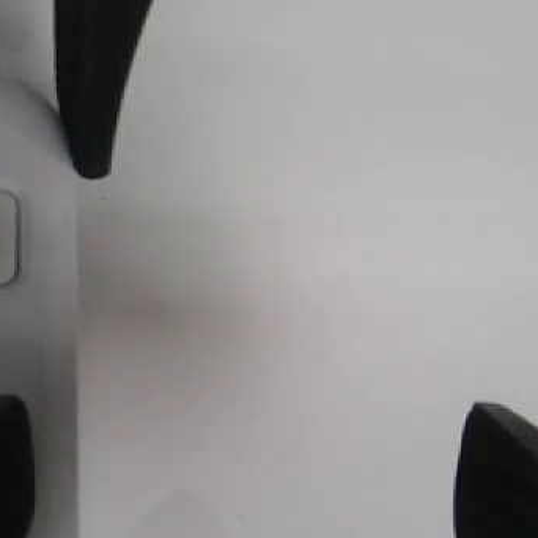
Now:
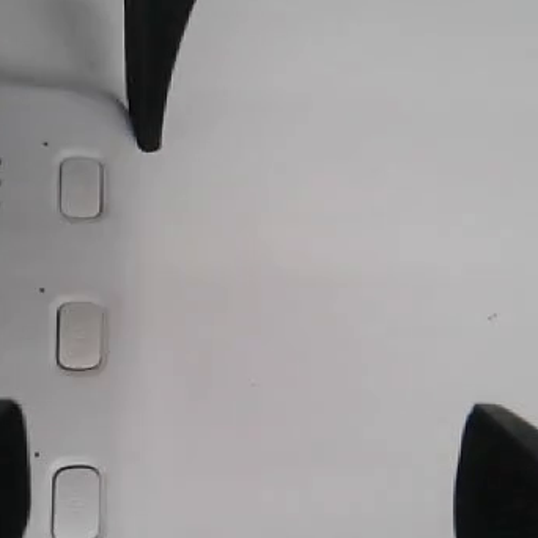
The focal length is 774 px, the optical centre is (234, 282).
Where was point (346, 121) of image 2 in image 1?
[362, 132]
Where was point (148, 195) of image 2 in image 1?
[88, 236]
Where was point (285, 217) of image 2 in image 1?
[281, 268]
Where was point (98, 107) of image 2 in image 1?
[14, 111]
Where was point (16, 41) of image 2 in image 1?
out of view
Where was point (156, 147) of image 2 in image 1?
[103, 173]
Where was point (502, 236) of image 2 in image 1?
out of view
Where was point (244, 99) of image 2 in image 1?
[225, 98]
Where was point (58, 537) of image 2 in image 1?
out of view
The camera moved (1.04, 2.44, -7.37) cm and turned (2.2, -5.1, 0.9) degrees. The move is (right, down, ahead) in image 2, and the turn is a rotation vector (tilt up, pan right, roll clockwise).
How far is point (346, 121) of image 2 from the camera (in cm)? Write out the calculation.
Same point in image 1: (362, 132)
Lens distortion: small
Without the rotation = (362, 132) rotated by (-2.2, 5.1, -0.9) degrees = (431, 158)
Parallax in x = 431 - 346 = 85 px
Pixels from centre = 431 - 234 = 197 px
Depth = (focal length × move right - pixels from centre × move ahead) / parallax = (774 × 1.04 - 197 × (-7.37)) / 85 = (804.96 - (-1451.89)) / 85 = 2256.85 / 85 = 26.6 cm
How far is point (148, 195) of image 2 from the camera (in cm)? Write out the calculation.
Same point in image 1: (88, 236)
Lens distortion: small
Without the rotation = (88, 236) rotated by (-2.2, 5.1, -0.9) degrees = (158, 268)
Parallax in y = 268 - 195 = 73 px
Pixels from centre = 268 - 282 = -14 px
Depth = (focal length × move down - pixels from centre × move ahead) / parallax = (774 × 2.44 - (-14) × (-7.37)) / 73 = (1888.56 - 103.18) / 73 = 1785.38 / 73 = 24.5 cm
